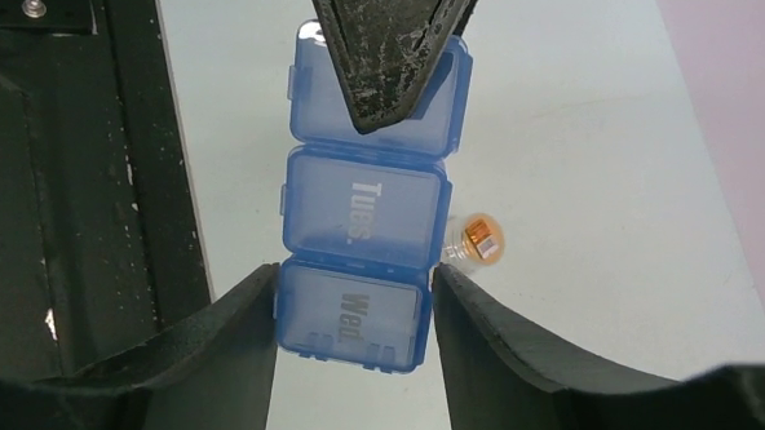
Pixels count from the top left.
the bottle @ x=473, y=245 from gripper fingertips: 22.5 centimeters
